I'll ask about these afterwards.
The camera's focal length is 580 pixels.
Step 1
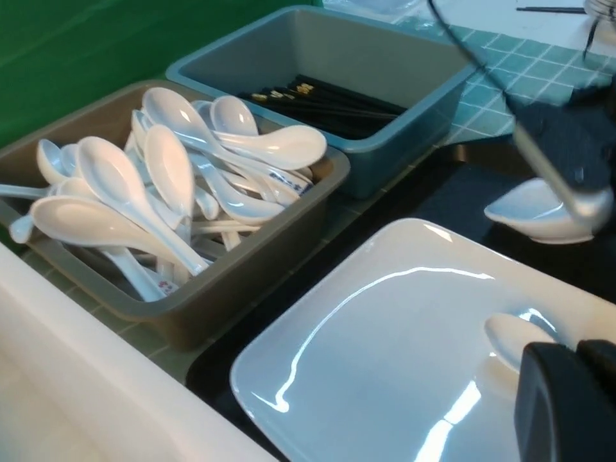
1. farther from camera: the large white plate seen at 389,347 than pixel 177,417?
yes
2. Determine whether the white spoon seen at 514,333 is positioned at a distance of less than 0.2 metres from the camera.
no
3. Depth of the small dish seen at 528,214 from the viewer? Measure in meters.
0.466 metres
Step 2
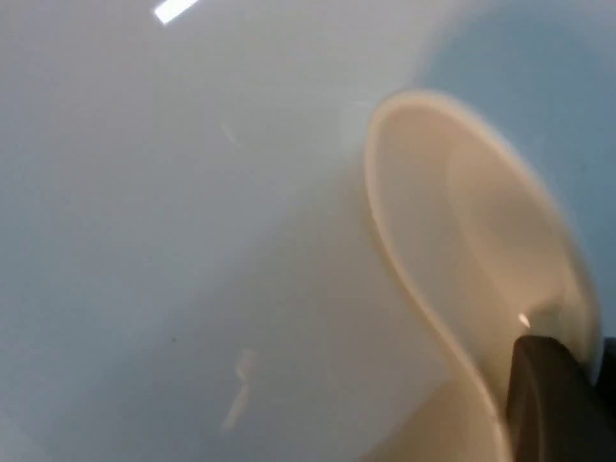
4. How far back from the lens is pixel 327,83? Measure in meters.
0.107 metres
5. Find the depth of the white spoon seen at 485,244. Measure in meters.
0.118 metres
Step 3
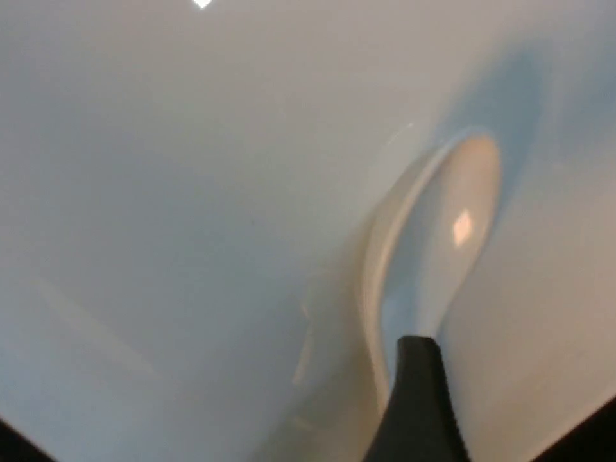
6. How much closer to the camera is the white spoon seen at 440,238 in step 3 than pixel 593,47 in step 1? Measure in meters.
0.611 metres
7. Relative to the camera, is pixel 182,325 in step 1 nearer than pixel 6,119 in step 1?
yes
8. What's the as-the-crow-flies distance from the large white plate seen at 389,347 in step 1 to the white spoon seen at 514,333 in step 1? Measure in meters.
0.094 metres
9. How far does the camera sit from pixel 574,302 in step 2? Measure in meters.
0.110 metres
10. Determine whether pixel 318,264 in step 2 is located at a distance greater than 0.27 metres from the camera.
no
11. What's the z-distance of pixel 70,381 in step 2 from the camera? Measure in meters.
0.113 metres
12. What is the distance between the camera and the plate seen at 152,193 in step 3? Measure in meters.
0.155 metres
